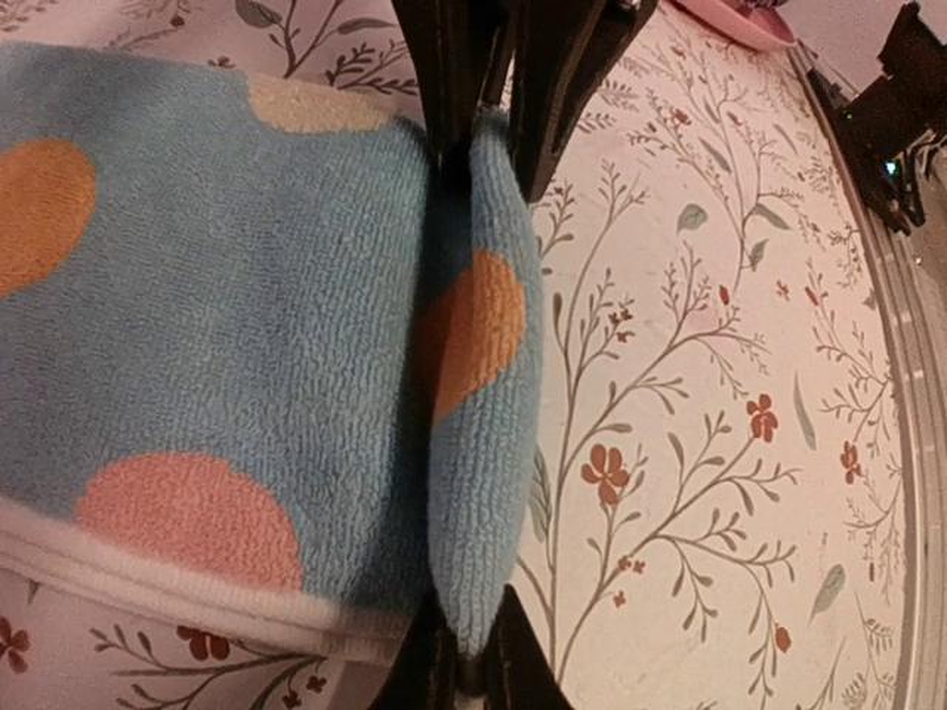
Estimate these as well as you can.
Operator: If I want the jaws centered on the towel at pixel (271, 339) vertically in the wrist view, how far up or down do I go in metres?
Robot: 0.047 up
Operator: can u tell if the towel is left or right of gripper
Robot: left
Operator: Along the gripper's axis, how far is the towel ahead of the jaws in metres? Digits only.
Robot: 0.025
